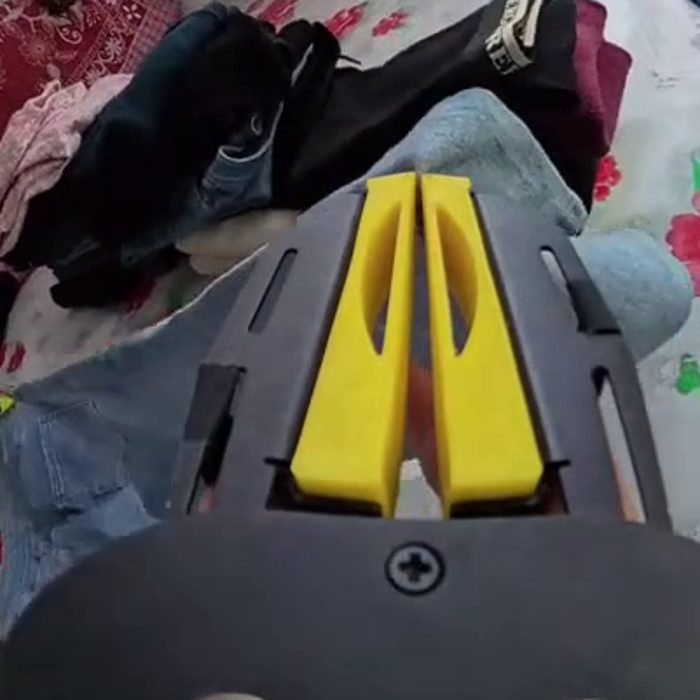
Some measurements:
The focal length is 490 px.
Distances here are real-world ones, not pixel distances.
The distance separating the point at <156, 82> and the point at <627, 149> is roughly 50.2 centimetres.
From the lens, the point at <274, 131> is about 46.2 centimetres away.
The point at <695, 233> and the point at <229, 41> differ in depth, and the closer of them is the point at <695, 233>.
Out of the point at <156, 82> and the point at <421, 93>, closest to the camera is the point at <421, 93>.
The point at <627, 149> sits 40.3 centimetres from the camera.
The point at <421, 93> lies at a distance from the point at <695, 233> of about 26.4 centimetres.
